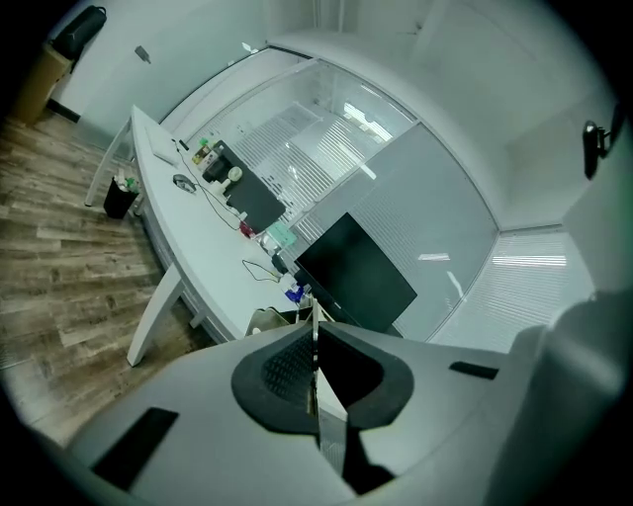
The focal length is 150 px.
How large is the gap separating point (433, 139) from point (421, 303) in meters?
1.316

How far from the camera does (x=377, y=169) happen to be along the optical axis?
869 millimetres

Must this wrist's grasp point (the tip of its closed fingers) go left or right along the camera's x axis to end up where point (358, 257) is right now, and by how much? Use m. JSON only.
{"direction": "right", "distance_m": 0.193}

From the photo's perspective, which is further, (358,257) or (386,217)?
(386,217)

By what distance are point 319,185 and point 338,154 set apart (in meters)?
0.261

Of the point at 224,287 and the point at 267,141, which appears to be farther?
the point at 267,141

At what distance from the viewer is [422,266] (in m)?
0.868

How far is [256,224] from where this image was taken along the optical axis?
80.5cm

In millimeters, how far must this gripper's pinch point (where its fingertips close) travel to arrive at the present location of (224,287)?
296

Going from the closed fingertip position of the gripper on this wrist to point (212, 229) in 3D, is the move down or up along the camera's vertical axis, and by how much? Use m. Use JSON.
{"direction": "up", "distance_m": 0.126}

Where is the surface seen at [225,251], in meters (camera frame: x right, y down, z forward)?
(-0.286, 0.002, 0.425)

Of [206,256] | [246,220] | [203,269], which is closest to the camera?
[203,269]

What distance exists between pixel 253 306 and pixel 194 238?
0.778 ft

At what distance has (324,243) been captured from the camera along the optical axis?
0.691m

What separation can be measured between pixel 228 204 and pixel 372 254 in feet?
2.793

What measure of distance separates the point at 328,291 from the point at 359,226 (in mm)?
342

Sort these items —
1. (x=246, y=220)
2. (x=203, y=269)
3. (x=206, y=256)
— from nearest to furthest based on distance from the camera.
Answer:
(x=203, y=269), (x=206, y=256), (x=246, y=220)

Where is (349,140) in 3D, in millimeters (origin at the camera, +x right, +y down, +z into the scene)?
(226, -754, 871)

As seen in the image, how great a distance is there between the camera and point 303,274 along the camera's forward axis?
0.807 m

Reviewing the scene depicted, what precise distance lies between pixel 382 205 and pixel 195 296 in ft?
3.232

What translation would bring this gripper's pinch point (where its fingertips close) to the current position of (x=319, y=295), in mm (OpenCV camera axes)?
(11, 192, 682)

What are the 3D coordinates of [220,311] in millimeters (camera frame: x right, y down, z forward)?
(-187, 118, 249)

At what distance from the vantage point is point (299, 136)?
0.873 m

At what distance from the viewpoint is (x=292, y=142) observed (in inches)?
34.31

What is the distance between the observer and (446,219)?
34.28 inches

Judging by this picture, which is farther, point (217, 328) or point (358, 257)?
point (217, 328)

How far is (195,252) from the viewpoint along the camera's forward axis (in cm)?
29.6
